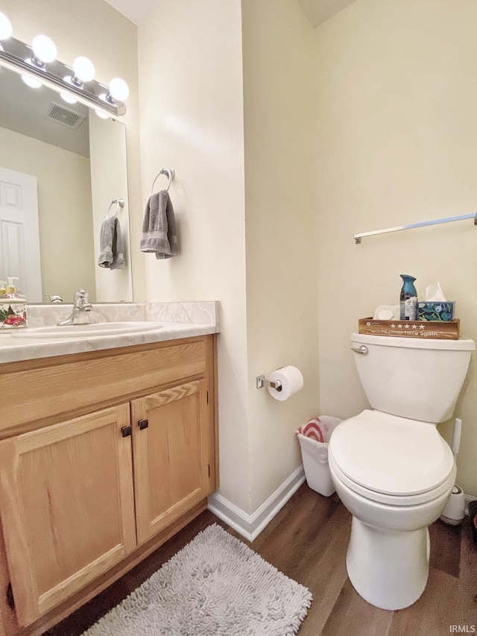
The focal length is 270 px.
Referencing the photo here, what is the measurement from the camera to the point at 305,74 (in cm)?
140

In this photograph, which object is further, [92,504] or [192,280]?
[192,280]

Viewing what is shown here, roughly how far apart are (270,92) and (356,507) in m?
1.59

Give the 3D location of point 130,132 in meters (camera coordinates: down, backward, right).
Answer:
(-1.04, -1.49, -0.61)

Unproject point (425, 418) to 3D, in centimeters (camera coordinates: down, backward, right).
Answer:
(40, -106, 74)

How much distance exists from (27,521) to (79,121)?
1.63m

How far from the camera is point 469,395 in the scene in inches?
45.5

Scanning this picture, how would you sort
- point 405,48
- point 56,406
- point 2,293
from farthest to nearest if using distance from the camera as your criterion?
point 405,48 > point 2,293 > point 56,406

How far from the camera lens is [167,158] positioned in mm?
1363

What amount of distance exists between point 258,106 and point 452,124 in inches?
33.3

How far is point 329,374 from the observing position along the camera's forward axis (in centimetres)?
156

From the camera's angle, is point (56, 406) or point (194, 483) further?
point (194, 483)

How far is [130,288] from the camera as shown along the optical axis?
1.48 metres

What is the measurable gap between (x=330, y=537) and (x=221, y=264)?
3.95ft

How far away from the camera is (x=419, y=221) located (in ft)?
4.07

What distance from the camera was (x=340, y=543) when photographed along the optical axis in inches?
41.3

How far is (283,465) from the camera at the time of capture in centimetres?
128

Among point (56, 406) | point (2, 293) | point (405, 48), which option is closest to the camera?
point (56, 406)

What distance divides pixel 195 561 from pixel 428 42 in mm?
2364

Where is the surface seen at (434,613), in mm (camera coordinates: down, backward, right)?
(898, -809, 595)

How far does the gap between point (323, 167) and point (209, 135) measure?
0.71 m

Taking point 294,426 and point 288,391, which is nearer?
point 288,391

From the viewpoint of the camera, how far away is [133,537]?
905mm
